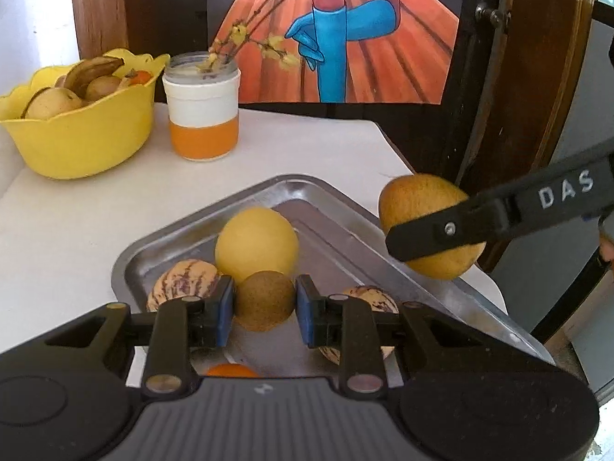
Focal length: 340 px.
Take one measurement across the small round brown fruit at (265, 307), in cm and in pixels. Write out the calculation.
Real span ≈ 2.6 cm
Endpoints: (265, 271), (265, 331)
Span in the image = 331 - 271 = 60 px
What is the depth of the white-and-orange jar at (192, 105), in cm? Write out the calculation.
Real span ≈ 7.3 cm
Endpoints: (167, 105), (238, 105)
Span in the image = 238 - 167 = 71 px
Depth = focal length · real span / span in the image = 340 · 7.3 / 71 = 35.0 cm
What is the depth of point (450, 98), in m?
0.774
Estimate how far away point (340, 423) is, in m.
0.048
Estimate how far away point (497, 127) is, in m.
0.719
